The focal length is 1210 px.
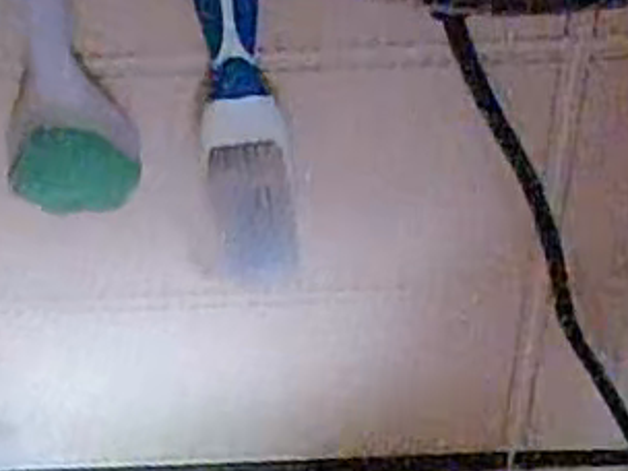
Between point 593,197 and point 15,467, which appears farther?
point 15,467

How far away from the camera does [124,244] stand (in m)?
0.561

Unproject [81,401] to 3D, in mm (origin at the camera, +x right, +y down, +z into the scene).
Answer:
(-123, 87, 649)

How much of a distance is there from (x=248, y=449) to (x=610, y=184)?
0.848ft

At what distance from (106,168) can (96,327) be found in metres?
0.138

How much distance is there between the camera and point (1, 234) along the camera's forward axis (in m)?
0.555

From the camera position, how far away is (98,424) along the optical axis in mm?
664

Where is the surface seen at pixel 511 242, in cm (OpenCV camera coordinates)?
(9.0, 0.3, 55.5)

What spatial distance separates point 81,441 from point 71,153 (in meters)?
0.242

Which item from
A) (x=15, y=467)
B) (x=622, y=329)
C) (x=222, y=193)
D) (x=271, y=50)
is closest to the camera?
(x=271, y=50)

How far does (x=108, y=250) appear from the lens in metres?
0.563

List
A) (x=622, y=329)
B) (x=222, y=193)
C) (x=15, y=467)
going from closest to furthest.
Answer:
(x=222, y=193), (x=622, y=329), (x=15, y=467)

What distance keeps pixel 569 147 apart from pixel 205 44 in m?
0.174

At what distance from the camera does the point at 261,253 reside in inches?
22.20

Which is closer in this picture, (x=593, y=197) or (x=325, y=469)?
(x=593, y=197)

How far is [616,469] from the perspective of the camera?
2.315 feet

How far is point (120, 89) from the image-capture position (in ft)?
1.591

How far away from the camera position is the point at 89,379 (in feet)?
2.086

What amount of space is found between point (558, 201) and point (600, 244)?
35 millimetres

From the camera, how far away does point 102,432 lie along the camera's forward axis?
0.669 meters

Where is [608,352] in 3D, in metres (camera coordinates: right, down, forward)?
(0.152, 0.060, 0.633)

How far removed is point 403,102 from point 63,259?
0.609ft

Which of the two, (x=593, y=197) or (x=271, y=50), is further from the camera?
(x=593, y=197)
